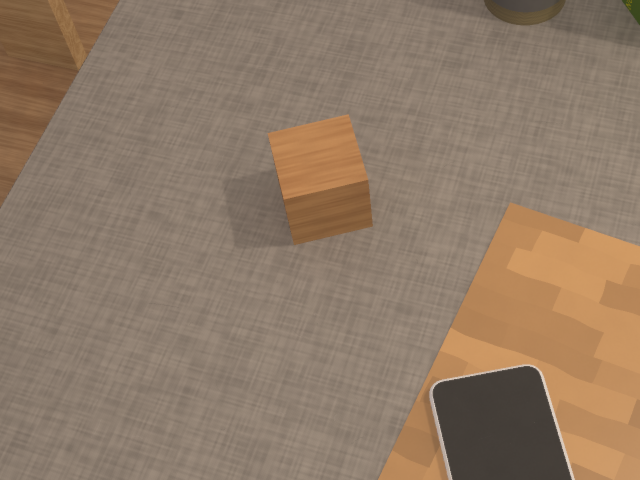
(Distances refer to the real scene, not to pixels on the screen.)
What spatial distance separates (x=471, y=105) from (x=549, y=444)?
0.924 ft

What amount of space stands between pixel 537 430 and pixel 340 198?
0.664ft

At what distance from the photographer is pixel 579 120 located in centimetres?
79.1

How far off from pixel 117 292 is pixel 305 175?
0.530 feet

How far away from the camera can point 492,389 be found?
2.202ft

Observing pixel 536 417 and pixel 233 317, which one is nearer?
pixel 536 417

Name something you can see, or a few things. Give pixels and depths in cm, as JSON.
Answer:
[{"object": "block", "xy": [321, 179], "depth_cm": 71.2}]

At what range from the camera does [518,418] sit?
659mm

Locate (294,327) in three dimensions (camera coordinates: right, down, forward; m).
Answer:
(-0.018, 0.060, 0.721)

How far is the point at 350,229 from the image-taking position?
0.755m

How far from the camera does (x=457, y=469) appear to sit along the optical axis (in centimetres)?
64.6

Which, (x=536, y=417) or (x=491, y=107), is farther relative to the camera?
(x=491, y=107)

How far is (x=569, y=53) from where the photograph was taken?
2.710 feet

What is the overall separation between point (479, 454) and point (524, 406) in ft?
0.143

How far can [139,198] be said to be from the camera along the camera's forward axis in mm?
792

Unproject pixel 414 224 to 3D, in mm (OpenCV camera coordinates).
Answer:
(68, -11, 756)

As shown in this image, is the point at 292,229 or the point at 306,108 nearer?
the point at 292,229

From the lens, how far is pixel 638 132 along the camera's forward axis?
30.69 inches
